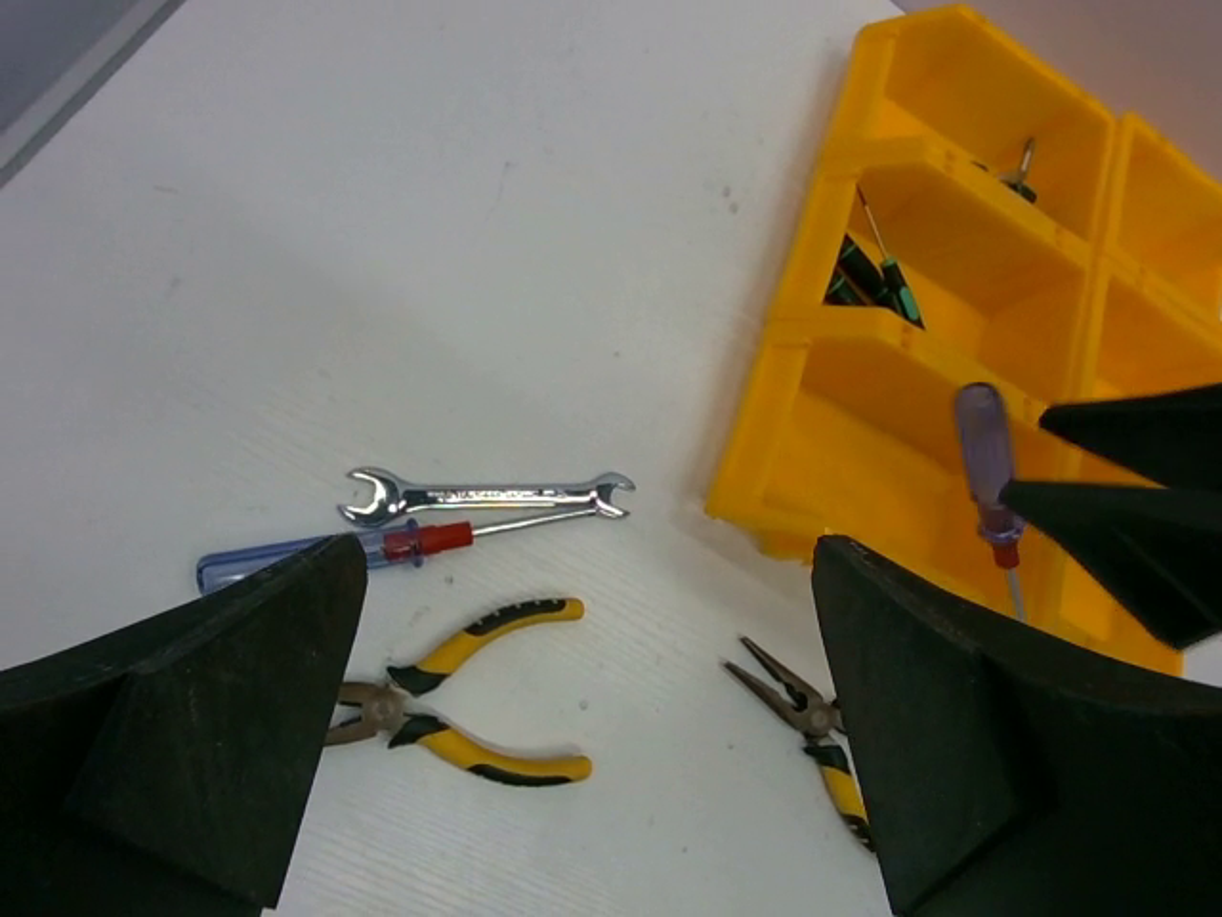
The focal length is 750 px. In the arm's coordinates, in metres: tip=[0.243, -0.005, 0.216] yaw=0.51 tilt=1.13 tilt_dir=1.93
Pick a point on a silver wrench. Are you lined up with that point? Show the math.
Silver wrench: at (401, 497)
Going straight down, the gripper lands at: (456, 600)
Gap right in the image ~ -0.029 m
Gap up in the image ~ 0.049 m
Image right, in the arm's axes = (cos(yaw), sin(yaw)) = (cos(0.51), sin(0.51)) = (0.873, 0.488)
Image up, in the arm's axes = (-sin(yaw), cos(yaw)) = (-0.488, 0.873)
Move = gap right * image right + gap up * image up = -0.029 * (0.873, 0.488) + 0.049 * (-0.488, 0.873) = (-0.049, 0.029) m
New position = tip + move = (0.243, -0.005) + (-0.049, 0.029) = (0.194, 0.024) m
Length of the move = sqrt((-0.049)**2 + 0.029**2) = 0.057 m
Lined up (within 0.02 m)? 0.057 >= 0.02, so no
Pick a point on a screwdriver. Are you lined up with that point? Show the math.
Screwdriver: at (982, 476)
Going straight down, the gripper lands at: (456, 600)
Gap right in the image ~ 0.196 m
Gap up in the image ~ 0.046 m
Image right, in the arm's axes = (cos(yaw), sin(yaw)) = (cos(0.51), sin(0.51)) = (0.873, 0.488)
Image up, in the arm's axes = (-sin(yaw), cos(yaw)) = (-0.488, 0.873)
Move = gap right * image right + gap up * image up = 0.196 * (0.873, 0.488) + 0.046 * (-0.488, 0.873) = (0.149, 0.136) m
New position = tip + move = (0.243, -0.005) + (0.149, 0.136) = (0.392, 0.131) m
Length of the move = sqrt(0.149**2 + 0.136**2) = 0.202 m
Lined up (within 0.02 m)? 0.202 >= 0.02, so no
